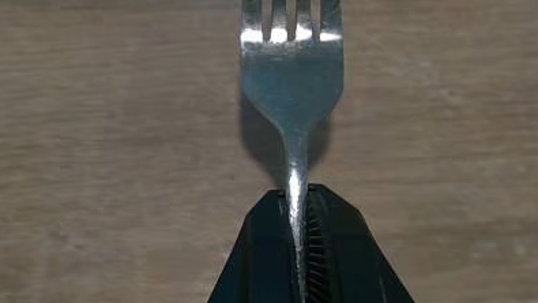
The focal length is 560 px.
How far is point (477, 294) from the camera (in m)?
0.111
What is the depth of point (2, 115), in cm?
13.6
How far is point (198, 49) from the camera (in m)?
0.147
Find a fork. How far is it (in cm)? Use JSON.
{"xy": [290, 73], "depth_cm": 11.5}
